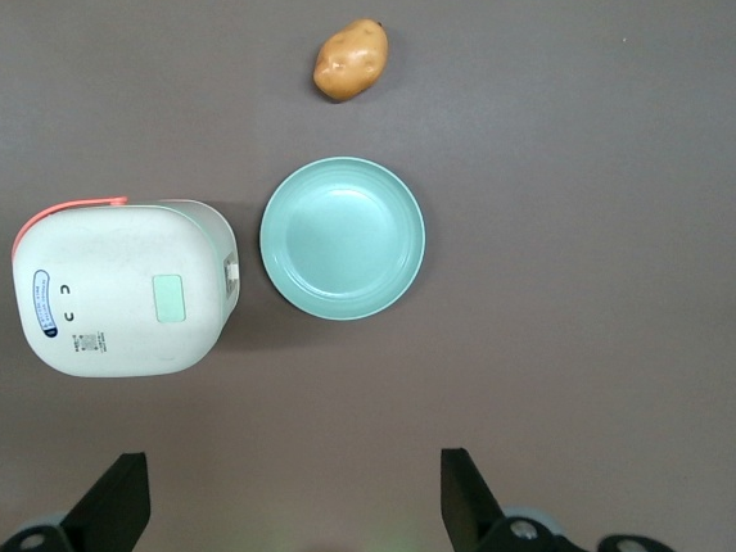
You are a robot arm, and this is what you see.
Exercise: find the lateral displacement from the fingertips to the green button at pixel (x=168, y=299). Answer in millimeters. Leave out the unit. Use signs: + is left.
+138
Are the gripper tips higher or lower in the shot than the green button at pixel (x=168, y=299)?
lower
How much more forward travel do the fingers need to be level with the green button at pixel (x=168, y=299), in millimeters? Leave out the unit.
292
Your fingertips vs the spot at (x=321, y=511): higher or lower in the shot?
higher
